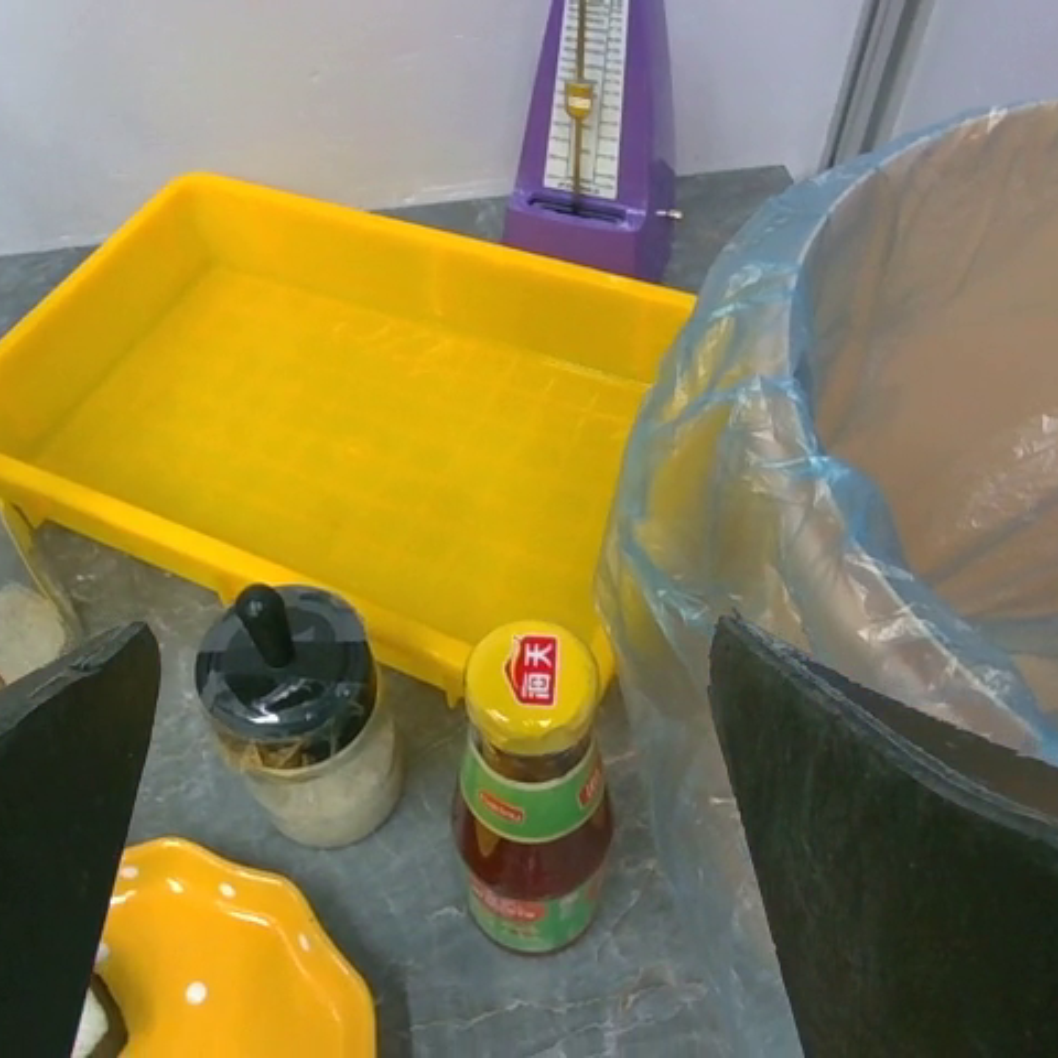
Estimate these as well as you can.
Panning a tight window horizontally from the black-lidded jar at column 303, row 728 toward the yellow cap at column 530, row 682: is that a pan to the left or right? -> Right.
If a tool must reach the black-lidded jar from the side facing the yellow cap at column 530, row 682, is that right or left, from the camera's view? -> Right.
